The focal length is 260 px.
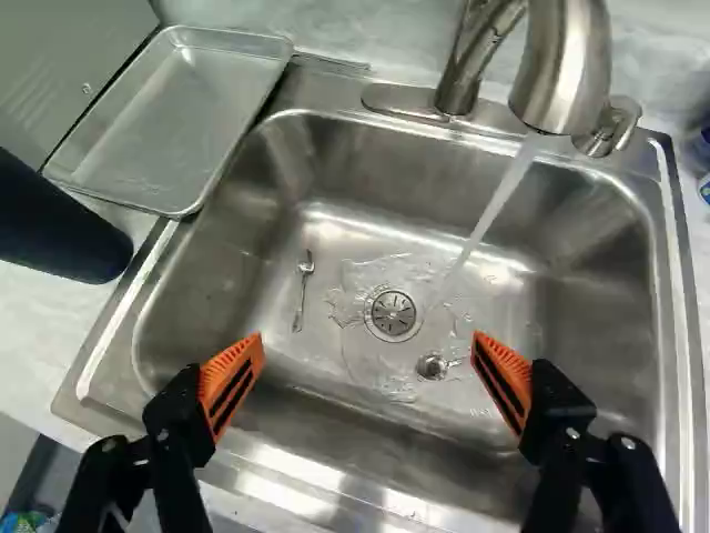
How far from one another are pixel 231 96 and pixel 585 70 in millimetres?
436

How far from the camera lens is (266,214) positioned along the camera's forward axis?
440mm

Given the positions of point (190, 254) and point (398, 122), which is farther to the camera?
point (398, 122)

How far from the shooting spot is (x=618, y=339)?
30.9 centimetres

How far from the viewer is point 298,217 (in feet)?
1.73

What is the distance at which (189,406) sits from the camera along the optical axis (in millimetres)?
112

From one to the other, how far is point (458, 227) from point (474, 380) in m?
0.28

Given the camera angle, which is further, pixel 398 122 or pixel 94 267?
pixel 398 122

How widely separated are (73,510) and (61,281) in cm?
35.9

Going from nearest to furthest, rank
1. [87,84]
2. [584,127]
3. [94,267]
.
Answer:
[584,127], [94,267], [87,84]

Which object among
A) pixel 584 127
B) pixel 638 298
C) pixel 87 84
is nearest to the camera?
pixel 584 127

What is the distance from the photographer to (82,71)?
33.1 centimetres

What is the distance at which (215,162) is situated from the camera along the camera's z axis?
0.35 m

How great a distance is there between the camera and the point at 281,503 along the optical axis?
236 millimetres

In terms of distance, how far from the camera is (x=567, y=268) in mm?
418

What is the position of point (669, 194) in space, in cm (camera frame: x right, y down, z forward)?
(39.0, -10.9, 32.8)

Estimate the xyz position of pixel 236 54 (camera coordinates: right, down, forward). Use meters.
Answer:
(-0.207, -0.359, 0.417)

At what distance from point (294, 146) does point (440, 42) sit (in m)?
0.26

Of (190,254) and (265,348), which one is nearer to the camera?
(190,254)

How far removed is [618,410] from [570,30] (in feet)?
1.15

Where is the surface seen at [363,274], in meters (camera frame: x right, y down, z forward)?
(-0.006, -0.008, 0.527)

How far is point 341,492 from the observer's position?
0.24 metres

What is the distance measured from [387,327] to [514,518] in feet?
1.02
